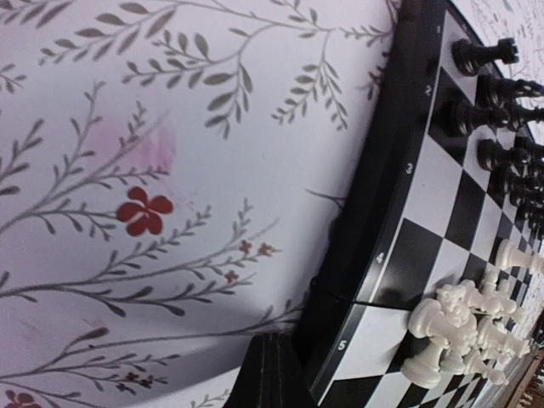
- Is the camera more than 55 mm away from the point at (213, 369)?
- Yes
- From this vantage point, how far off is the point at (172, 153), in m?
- ~0.074 m
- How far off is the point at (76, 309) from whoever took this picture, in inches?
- ~2.7 in
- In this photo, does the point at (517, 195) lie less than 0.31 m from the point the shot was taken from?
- Yes
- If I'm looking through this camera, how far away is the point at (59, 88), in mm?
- ~58 mm
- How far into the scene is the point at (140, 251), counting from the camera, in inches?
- ~2.9 in
